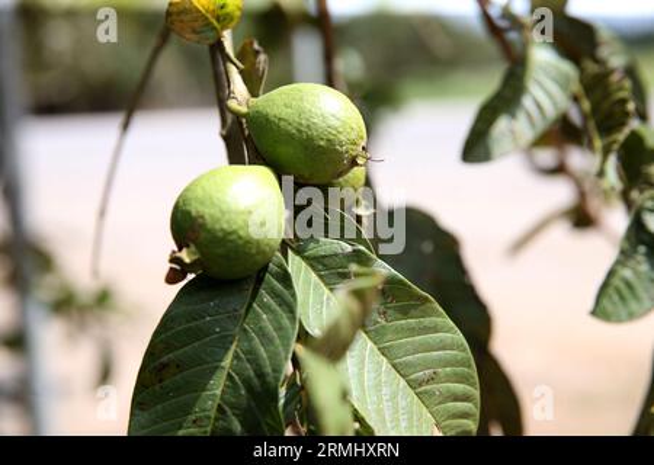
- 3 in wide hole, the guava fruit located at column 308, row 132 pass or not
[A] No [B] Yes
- B
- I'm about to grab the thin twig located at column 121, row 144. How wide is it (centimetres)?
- 0.3 cm
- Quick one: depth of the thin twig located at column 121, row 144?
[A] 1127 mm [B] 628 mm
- B
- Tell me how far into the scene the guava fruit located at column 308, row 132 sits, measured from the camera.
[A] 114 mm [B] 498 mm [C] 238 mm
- B
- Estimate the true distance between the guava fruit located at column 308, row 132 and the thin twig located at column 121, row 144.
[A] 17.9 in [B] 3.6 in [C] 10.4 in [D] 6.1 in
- D
